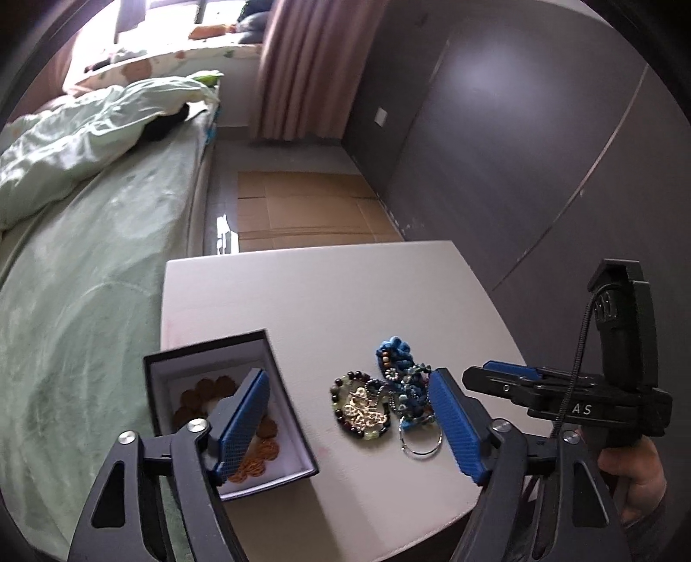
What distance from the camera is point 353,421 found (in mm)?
229

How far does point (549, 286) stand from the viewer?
1.806ft

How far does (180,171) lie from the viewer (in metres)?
0.403

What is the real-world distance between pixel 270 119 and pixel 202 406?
5.096 ft

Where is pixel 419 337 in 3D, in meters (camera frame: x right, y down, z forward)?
(0.085, 0.044, 0.304)

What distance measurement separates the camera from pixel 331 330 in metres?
0.280

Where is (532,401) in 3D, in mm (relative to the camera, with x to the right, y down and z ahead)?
(108, 59, 120)

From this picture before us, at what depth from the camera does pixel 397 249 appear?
0.384 m

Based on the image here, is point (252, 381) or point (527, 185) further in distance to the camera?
point (527, 185)

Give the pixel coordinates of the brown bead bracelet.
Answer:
(267,428)

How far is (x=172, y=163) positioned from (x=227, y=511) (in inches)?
22.59

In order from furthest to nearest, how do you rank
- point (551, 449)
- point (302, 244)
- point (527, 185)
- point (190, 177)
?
point (302, 244), point (527, 185), point (190, 177), point (551, 449)

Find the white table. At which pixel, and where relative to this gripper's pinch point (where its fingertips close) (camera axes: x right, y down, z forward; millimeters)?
[324,294], offset (-26, -42, 173)

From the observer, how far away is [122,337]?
0.202 m

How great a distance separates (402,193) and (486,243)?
0.504 meters

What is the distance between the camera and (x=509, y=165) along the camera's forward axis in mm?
592

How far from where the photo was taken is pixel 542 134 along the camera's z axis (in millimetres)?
460

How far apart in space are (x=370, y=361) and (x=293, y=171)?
1.270 m

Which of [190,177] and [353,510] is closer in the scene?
[353,510]
